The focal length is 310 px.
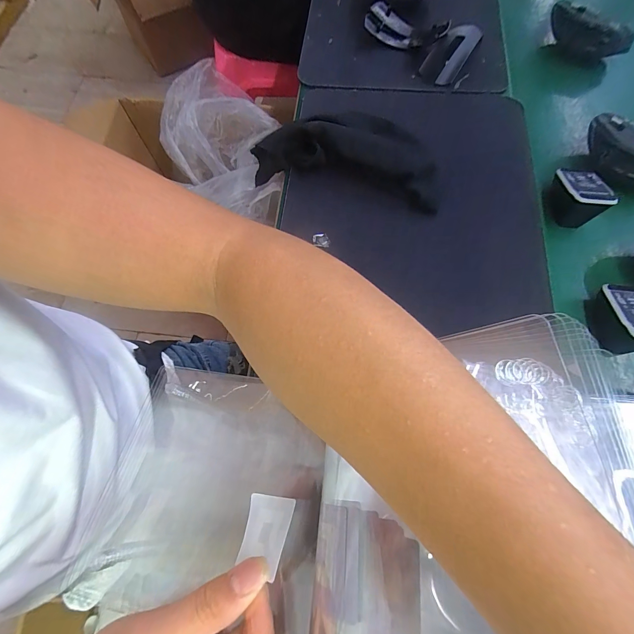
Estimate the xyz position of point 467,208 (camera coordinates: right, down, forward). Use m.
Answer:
(0.173, -0.124, 0.356)

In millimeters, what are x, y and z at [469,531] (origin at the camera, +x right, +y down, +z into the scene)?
(42, 59, 85)

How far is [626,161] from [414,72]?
0.969 ft

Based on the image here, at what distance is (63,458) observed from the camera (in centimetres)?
24.5

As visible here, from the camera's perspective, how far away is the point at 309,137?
36.7cm

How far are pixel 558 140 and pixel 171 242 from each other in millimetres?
527

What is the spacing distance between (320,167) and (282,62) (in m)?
0.71

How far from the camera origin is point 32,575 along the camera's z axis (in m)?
0.26

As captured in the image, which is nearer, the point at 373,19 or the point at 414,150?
the point at 414,150

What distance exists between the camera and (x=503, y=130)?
0.39 meters

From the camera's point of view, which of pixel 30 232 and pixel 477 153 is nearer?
pixel 30 232

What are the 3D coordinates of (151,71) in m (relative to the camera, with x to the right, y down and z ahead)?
(-0.813, -1.208, 1.542)

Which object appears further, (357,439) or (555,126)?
(555,126)

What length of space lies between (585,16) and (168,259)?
2.198 ft

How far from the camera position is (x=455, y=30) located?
0.44m

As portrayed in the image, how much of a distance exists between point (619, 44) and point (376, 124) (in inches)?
15.33

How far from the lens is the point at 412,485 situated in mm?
98

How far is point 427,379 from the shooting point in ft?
0.34

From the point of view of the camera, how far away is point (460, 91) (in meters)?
0.44

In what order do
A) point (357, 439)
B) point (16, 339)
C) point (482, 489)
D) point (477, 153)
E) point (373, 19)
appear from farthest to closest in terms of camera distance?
point (373, 19) > point (477, 153) > point (16, 339) > point (357, 439) > point (482, 489)

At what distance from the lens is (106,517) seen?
28.6cm

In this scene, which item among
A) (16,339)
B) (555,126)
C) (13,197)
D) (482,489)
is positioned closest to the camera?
(482,489)

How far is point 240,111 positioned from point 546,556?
0.79 m
